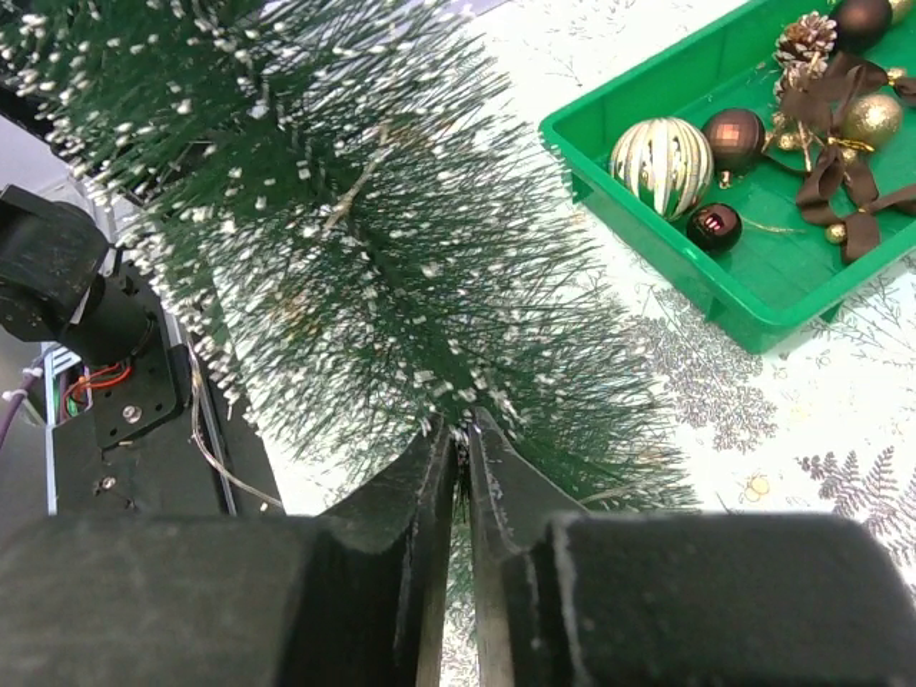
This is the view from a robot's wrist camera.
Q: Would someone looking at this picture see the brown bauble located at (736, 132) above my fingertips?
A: yes
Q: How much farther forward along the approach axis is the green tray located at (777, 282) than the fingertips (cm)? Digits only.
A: 20.4
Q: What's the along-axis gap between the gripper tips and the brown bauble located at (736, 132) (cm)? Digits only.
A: 31.1
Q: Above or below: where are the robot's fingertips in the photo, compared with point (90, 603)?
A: above
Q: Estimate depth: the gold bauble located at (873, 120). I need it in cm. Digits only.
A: 40.6
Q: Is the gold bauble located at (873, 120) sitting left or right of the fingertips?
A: right
